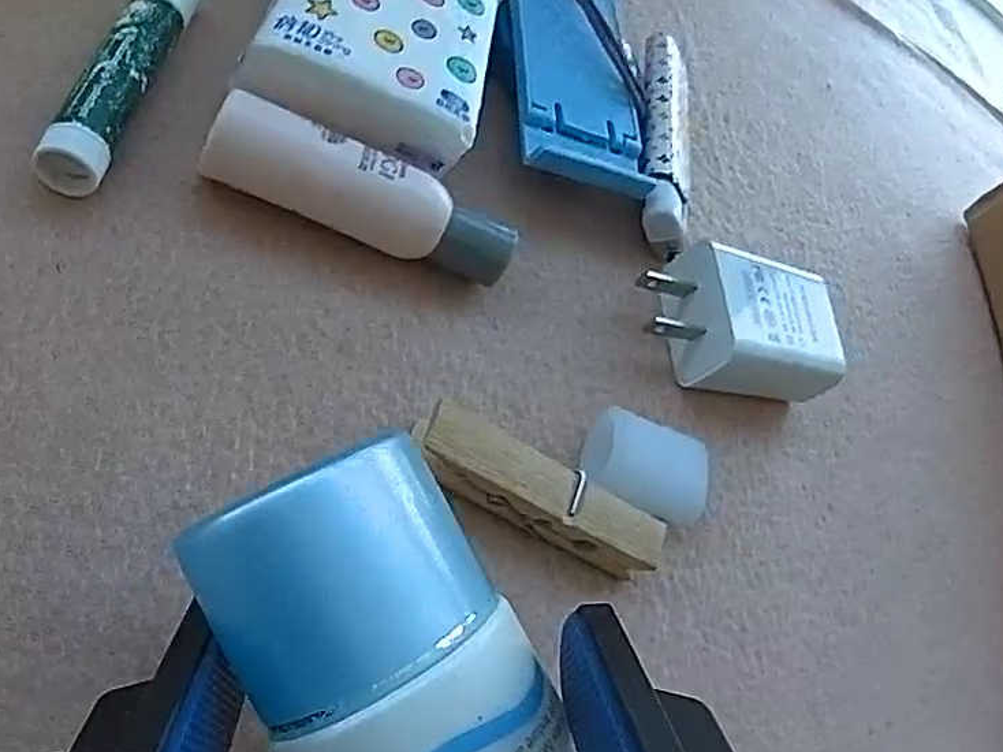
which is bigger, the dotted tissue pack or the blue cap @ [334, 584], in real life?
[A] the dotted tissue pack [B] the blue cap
A
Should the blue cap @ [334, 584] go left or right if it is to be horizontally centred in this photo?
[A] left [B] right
B
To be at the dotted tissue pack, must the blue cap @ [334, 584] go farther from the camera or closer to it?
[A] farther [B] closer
A
